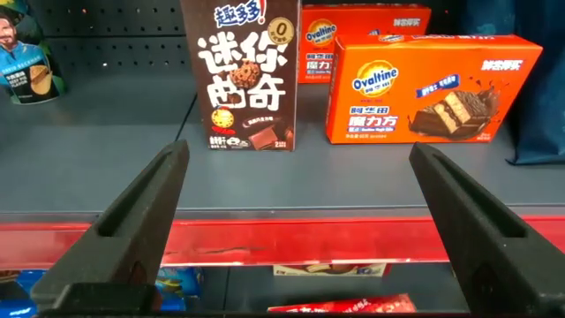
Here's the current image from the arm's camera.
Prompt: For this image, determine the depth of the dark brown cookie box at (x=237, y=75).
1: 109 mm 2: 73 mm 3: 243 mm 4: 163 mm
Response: 3

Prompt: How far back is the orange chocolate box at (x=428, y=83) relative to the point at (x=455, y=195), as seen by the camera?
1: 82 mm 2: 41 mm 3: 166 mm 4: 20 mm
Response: 3

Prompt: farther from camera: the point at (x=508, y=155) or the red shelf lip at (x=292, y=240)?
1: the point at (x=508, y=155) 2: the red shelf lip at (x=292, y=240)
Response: 1

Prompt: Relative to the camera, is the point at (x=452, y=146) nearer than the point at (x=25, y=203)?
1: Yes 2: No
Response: 2

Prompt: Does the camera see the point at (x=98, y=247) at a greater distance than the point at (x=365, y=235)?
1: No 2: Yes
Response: 1

